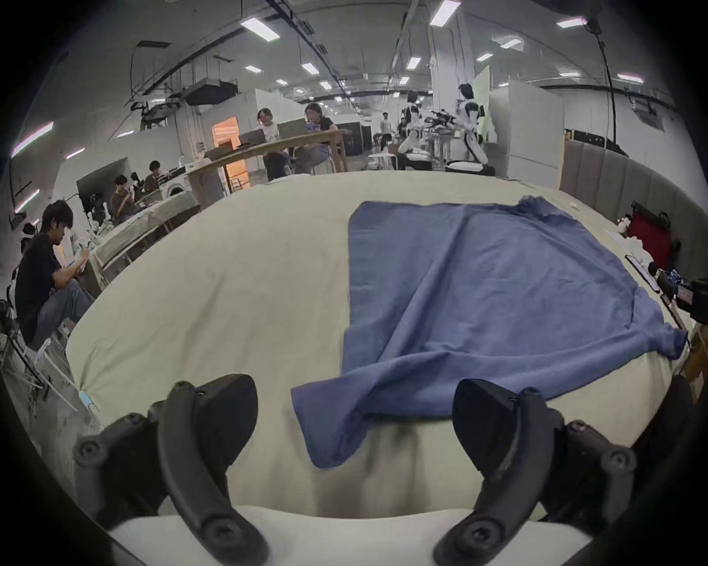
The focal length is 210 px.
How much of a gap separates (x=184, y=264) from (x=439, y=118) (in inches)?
128.13

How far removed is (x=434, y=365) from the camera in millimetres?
141

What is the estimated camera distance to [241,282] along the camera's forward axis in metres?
0.279

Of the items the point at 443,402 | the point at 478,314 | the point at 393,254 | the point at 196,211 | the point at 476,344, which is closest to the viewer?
the point at 443,402

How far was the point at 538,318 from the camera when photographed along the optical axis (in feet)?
0.572

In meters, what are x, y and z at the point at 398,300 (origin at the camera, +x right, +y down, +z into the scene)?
(0.046, 0.018, 0.217)

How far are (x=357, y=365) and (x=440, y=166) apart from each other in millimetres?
4056

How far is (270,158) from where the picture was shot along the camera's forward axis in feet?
7.138

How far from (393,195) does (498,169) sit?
10.830 feet

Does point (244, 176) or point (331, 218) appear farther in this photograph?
point (244, 176)

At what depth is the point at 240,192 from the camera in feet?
3.190

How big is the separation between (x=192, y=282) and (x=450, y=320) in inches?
15.58

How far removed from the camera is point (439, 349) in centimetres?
16.9

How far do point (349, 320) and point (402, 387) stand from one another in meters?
0.090

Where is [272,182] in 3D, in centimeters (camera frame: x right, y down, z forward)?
(-45.2, -55.6, 101.7)

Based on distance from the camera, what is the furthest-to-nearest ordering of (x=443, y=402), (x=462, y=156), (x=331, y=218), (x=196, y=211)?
(x=462, y=156), (x=196, y=211), (x=331, y=218), (x=443, y=402)

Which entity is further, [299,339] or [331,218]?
[331,218]

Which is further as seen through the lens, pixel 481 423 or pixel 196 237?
pixel 196 237

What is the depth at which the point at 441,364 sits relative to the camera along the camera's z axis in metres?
0.143

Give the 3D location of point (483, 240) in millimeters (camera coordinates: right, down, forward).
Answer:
(221, -75, 312)

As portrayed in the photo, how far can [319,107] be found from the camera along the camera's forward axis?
181.8 cm

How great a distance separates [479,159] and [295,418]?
131.85 inches

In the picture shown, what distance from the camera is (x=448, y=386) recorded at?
0.136 meters
